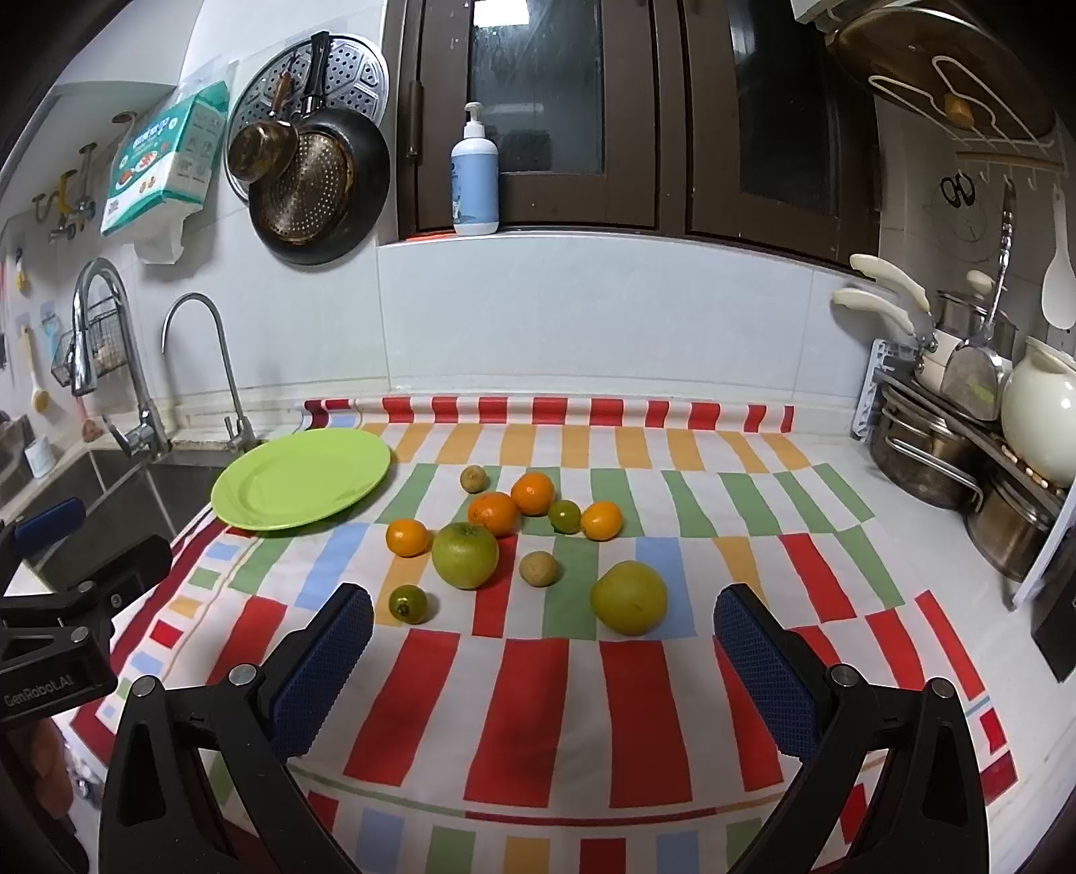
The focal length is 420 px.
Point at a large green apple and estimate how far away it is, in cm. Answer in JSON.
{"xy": [466, 555], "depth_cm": 27.9}
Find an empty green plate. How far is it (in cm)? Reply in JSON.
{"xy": [303, 479], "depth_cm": 41.7}
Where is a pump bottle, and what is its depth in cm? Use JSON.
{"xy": [475, 175], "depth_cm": 41.4}
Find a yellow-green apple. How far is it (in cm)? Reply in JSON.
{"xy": [627, 599], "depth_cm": 24.4}
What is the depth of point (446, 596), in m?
0.291
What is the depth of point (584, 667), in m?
0.238
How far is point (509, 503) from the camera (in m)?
0.343
